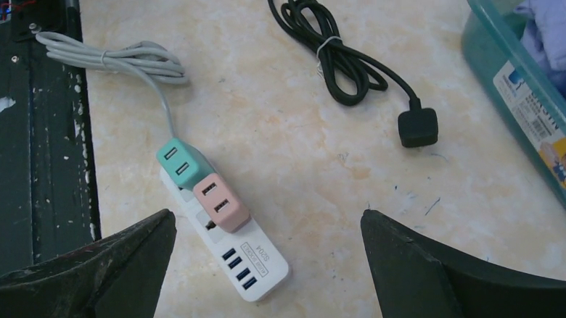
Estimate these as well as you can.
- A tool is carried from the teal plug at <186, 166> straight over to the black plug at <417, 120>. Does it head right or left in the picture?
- right
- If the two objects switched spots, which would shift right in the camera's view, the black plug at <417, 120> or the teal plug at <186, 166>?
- the teal plug
